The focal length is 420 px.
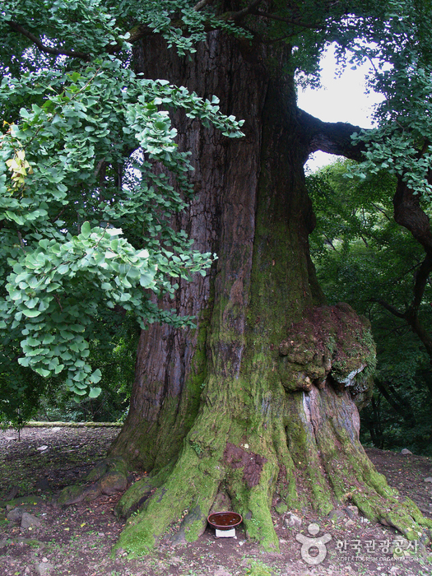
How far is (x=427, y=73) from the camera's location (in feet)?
12.5

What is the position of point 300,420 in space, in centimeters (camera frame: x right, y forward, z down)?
(82, 407, 129)

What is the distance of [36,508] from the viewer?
3.84 meters

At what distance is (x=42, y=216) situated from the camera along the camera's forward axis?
7.54 feet

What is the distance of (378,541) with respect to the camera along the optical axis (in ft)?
10.8

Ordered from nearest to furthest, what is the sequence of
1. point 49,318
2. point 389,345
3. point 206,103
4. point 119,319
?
1. point 49,318
2. point 206,103
3. point 119,319
4. point 389,345

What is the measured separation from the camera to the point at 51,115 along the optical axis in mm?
2332

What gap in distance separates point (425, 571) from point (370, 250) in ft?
29.6

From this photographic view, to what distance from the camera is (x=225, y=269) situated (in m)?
4.59

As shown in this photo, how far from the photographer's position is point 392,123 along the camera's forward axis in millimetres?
3779

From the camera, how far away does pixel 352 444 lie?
4.13 meters

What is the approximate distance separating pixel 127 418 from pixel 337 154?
14.6ft

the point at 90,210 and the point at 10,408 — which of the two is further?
the point at 10,408

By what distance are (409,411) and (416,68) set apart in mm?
8864

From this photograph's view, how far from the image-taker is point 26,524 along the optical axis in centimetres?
351

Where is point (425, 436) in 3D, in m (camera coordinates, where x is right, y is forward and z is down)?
(4.34, 8.73, 3.08)

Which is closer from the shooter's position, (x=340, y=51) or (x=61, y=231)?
(x=61, y=231)

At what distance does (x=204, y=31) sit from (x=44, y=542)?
4704mm

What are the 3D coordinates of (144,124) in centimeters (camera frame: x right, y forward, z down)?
(-40, 234, -91)

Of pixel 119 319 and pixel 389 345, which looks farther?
pixel 389 345

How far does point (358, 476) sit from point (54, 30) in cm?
483

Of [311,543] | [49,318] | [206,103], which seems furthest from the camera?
[311,543]

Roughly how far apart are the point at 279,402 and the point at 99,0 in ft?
11.7
